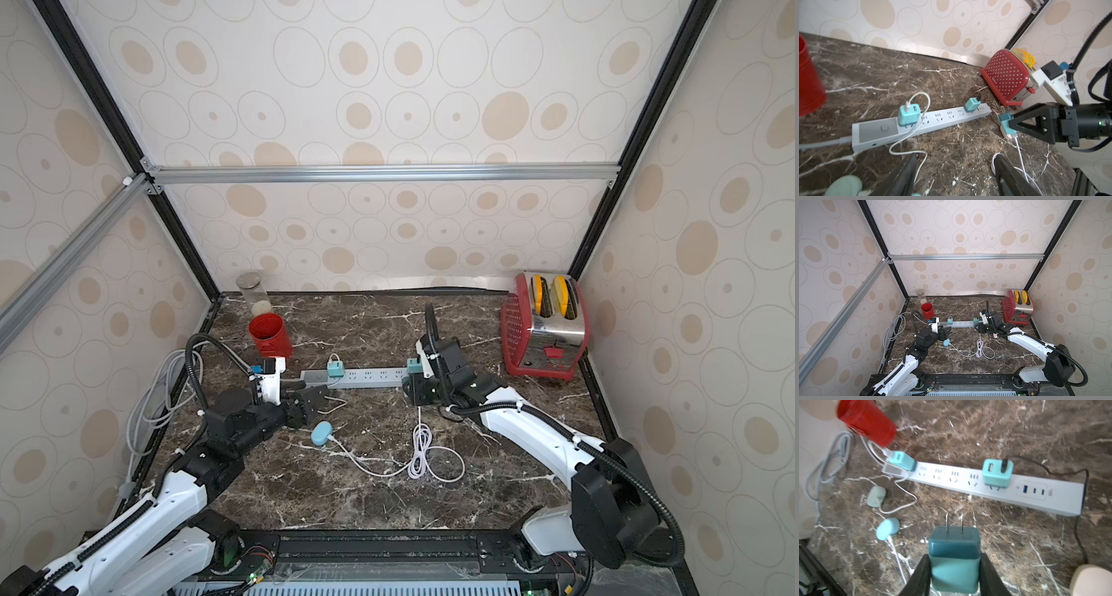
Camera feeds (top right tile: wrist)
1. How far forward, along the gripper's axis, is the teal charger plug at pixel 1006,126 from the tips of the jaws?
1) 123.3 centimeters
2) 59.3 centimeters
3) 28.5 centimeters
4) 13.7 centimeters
4)
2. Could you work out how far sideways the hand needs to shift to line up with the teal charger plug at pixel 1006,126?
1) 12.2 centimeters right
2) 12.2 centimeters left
1)
